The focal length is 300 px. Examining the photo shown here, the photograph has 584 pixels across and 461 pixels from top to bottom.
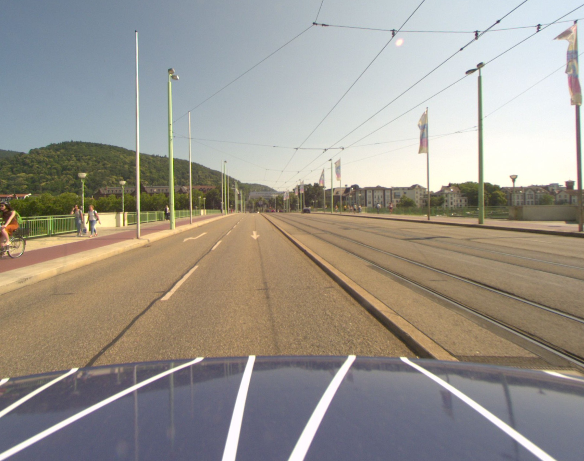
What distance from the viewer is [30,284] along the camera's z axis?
19.2 ft

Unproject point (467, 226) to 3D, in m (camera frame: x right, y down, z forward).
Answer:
(11.82, -0.37, 22.40)

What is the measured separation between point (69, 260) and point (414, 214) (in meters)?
38.1

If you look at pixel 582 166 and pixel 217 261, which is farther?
pixel 582 166

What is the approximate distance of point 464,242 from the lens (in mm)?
13781

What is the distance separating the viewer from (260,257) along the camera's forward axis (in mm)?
9694

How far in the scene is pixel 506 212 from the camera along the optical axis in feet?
84.9

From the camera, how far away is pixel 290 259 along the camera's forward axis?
9426mm

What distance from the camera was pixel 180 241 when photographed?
1477 centimetres

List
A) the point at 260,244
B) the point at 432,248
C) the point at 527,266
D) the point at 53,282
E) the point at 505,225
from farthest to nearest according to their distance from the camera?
the point at 505,225, the point at 260,244, the point at 432,248, the point at 527,266, the point at 53,282

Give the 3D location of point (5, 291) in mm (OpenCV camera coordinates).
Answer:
(-5647, 1228, 5179)

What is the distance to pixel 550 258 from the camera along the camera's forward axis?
9873 millimetres

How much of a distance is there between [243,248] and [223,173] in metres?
41.7

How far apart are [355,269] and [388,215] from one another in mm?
35322

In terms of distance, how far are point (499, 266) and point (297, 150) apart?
1412cm

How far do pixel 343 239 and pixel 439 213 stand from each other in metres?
24.7

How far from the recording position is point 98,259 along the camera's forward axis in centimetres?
873

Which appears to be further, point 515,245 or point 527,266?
point 515,245

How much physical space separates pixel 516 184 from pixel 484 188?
5427 mm

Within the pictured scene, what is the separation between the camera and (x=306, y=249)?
10683 mm

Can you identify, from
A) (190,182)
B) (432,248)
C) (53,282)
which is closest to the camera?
(53,282)

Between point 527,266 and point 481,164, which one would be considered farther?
point 481,164

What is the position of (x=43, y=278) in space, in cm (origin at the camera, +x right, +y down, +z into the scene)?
(-583, 114, 627)
